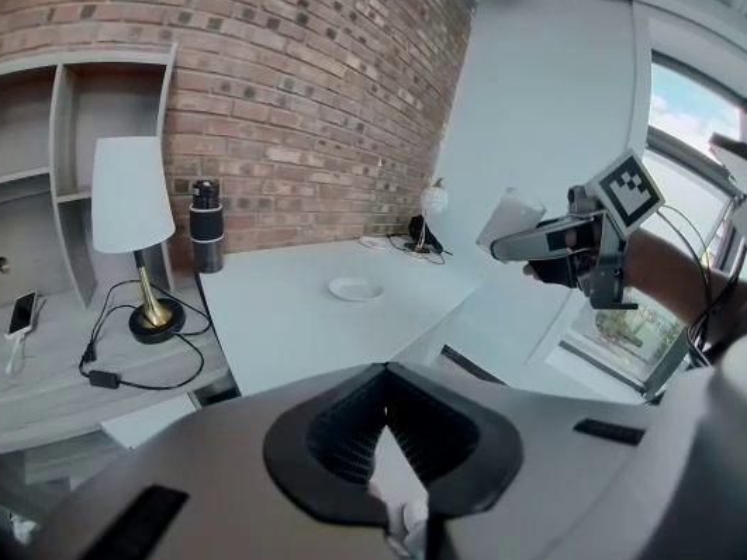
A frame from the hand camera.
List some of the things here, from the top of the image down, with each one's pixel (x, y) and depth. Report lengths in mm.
- white shade table lamp: [433, 199], 925 mm
- black water bottle: [206, 208], 441 mm
- white plate: [346, 289], 642 mm

